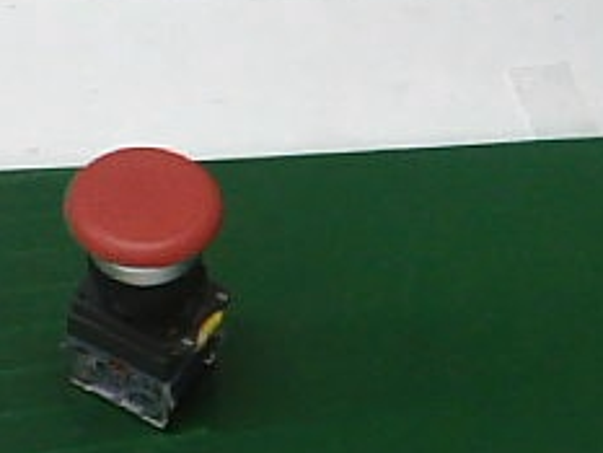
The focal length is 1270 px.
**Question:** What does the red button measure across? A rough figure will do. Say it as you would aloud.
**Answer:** thirty-nine millimetres

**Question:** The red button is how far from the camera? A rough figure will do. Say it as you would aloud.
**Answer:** three hundred twenty-one millimetres

